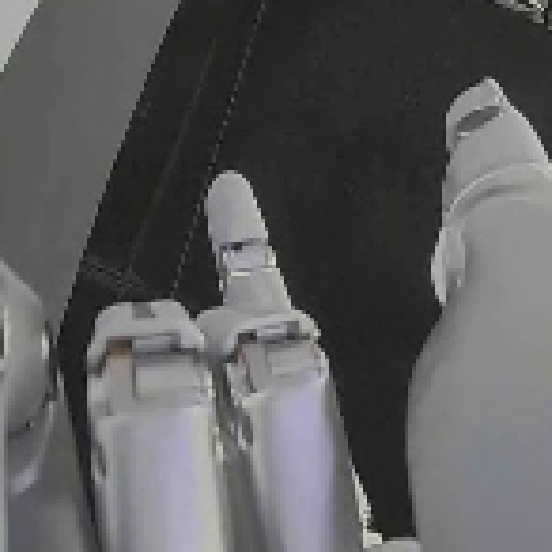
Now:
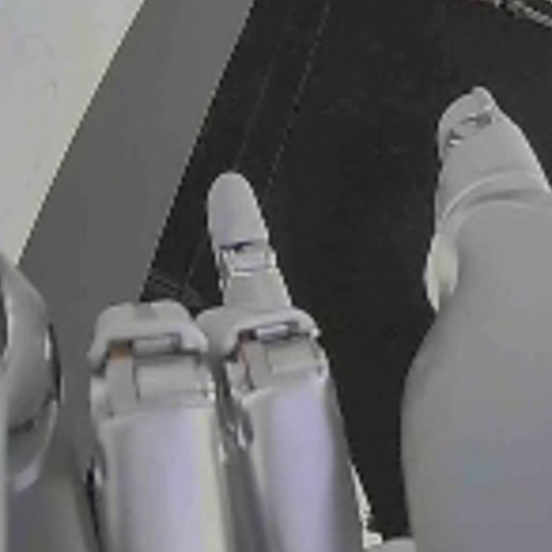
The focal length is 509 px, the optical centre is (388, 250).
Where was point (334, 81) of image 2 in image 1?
[275, 58]
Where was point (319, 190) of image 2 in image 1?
[260, 170]
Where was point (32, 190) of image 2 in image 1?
out of view
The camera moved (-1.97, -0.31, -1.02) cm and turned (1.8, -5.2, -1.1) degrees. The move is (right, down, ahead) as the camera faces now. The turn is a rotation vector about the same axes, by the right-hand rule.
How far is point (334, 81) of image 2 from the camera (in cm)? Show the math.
Match in image 1: (275, 58)
Lens distortion: too large to triangulate
Estimated depth: about 96.5 cm
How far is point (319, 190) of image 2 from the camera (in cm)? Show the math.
Match in image 1: (260, 170)
Lens distortion: too large to triangulate
Estimated depth: about 93.3 cm
